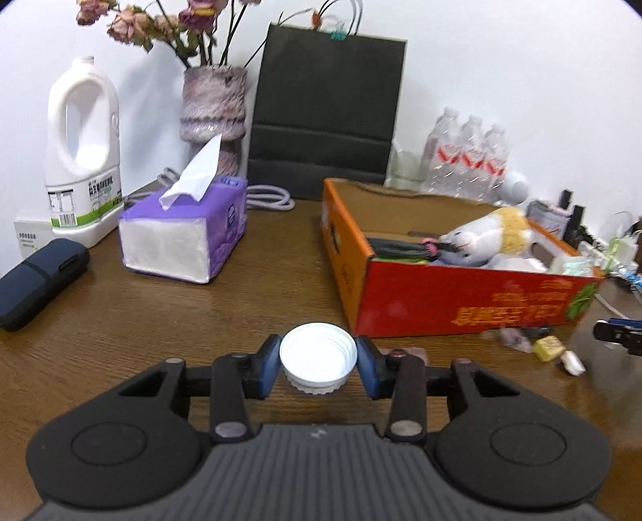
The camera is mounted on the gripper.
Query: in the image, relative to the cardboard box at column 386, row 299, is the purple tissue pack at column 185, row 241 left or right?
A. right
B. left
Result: B
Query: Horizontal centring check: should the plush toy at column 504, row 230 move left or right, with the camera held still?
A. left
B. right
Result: A
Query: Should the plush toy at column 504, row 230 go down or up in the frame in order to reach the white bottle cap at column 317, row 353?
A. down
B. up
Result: A
